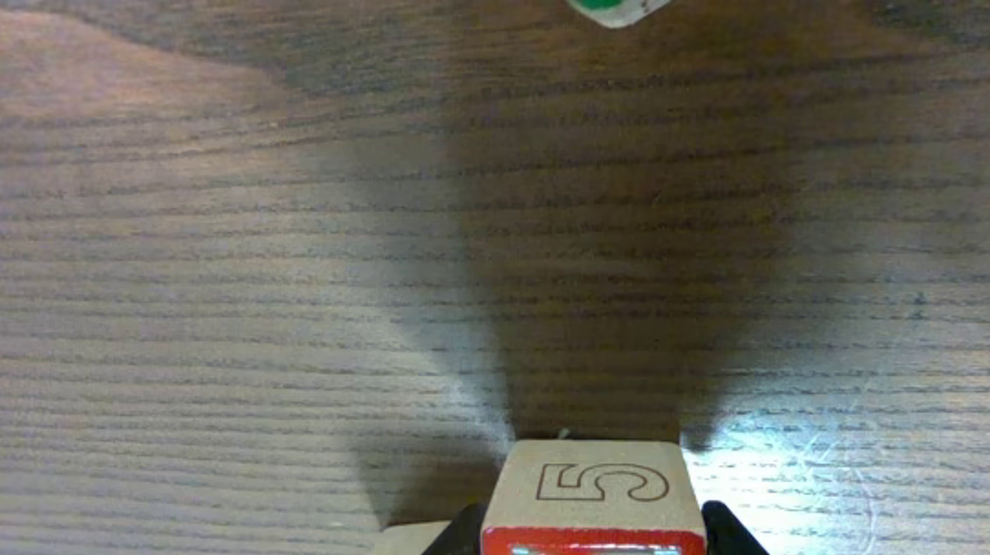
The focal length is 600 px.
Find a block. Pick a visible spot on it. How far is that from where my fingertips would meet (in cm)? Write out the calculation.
Where the fingertips would meet: at (577, 539), depth ~ 9.5 cm
Block: at (592, 528), depth ~ 7.8 cm
Forward = object depth - fingertip depth = 7.8 - 9.5 = -1.7 cm
Right of the fingertips ~ 0.2 cm
Down from the fingertips ~ -0.8 cm
Total distance = sqrt(forward**2 + right**2 + down**2) = sqrt((-1.7)**2 + 0.2**2 + (-0.8)**2) = 1.9 cm
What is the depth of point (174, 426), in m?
0.12
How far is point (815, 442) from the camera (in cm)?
10.2
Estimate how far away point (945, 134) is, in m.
0.08
